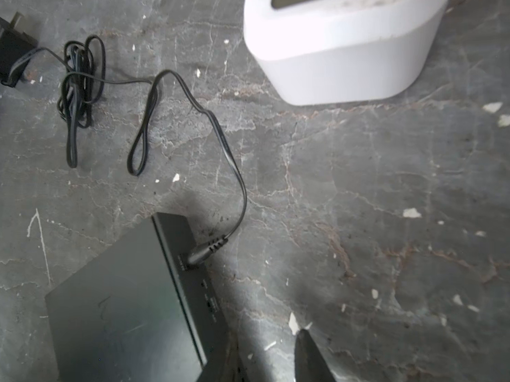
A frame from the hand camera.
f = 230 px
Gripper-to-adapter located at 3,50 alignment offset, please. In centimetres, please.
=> 25.1 to the left, 11.4 up
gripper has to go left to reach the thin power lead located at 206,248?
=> Yes.
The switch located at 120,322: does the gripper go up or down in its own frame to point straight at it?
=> down
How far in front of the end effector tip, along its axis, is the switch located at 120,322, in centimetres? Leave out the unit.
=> 2.5
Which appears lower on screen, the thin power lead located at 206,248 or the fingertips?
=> The fingertips.
